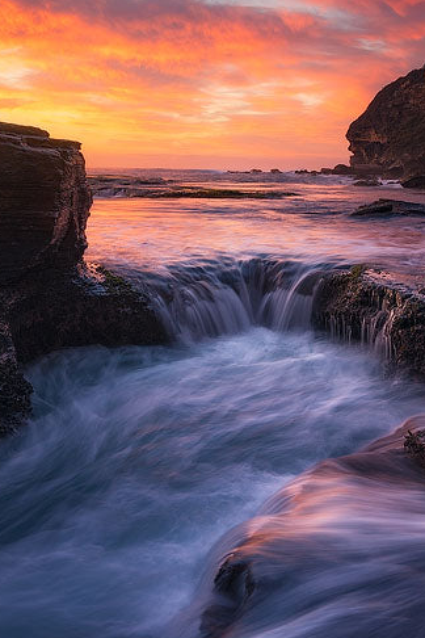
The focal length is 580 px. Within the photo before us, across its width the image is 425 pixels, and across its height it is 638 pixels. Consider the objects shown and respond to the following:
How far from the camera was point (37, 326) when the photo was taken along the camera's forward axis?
7228mm

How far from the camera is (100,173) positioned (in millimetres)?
54574

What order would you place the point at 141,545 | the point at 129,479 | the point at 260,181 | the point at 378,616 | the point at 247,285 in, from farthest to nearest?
the point at 260,181, the point at 247,285, the point at 129,479, the point at 141,545, the point at 378,616

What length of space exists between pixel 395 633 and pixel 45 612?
2.20 meters

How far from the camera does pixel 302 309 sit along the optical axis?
9.02 metres

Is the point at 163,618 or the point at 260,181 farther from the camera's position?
the point at 260,181

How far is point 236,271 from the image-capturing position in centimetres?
1028

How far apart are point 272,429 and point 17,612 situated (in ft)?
10.2

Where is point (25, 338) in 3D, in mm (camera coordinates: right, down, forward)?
(-2116, 272, 7087)

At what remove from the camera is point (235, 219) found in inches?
728

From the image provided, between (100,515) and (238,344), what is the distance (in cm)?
434

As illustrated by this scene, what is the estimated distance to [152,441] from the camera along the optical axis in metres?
5.90

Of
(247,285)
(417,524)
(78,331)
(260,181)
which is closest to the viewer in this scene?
(417,524)

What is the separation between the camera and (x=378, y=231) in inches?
594

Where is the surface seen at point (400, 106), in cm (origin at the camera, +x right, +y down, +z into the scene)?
(2021, -2203, 6339)

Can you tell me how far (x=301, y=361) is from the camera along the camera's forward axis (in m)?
7.68

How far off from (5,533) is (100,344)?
3.56 m

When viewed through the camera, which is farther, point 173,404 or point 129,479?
point 173,404

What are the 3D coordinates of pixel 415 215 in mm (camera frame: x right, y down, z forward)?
(6787, -3334, 19351)

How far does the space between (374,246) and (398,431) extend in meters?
7.99

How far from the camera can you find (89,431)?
612 cm

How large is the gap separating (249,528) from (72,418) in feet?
9.86

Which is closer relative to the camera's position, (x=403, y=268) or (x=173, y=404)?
(x=173, y=404)
